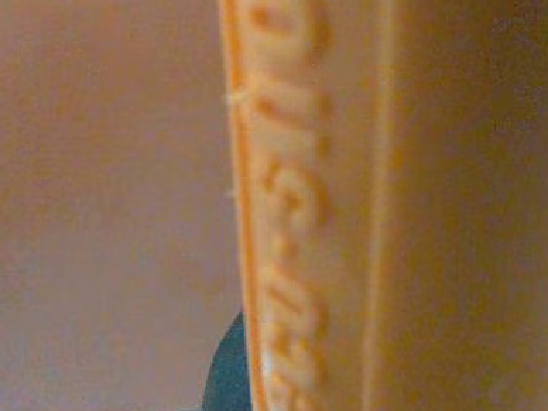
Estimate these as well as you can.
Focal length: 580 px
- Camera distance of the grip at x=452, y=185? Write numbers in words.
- five centimetres
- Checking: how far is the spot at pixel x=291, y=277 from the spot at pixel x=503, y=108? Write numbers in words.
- three centimetres
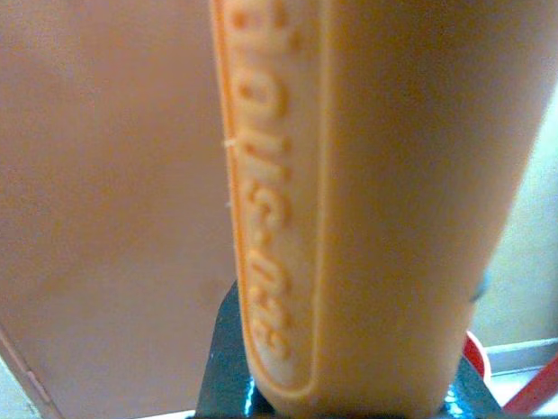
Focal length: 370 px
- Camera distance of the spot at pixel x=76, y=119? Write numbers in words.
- fifty-eight centimetres
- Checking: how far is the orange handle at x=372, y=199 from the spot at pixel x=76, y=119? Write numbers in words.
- sixty-four centimetres
